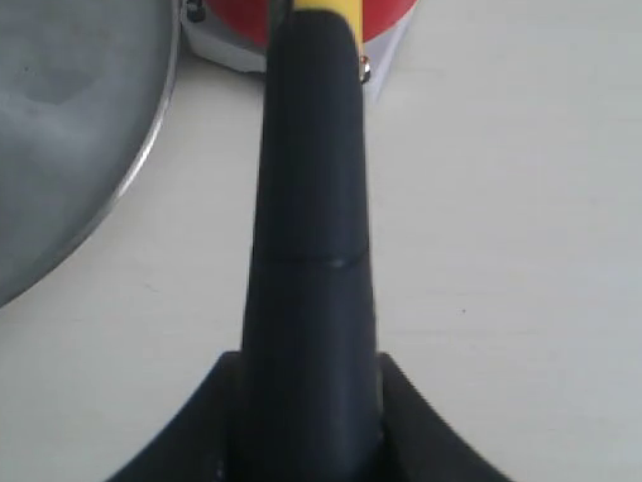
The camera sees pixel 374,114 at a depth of 267 mm.
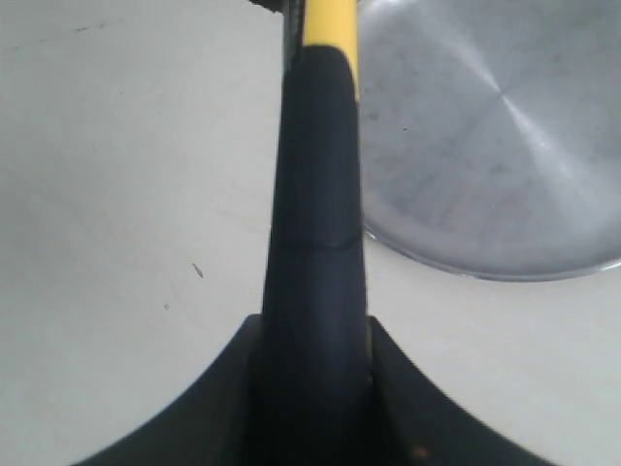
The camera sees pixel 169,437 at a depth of 63 mm.
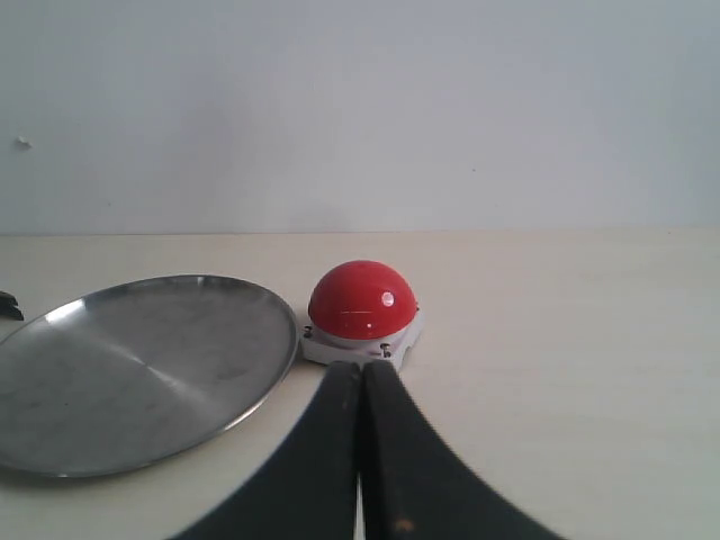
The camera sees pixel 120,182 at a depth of 722 mm.
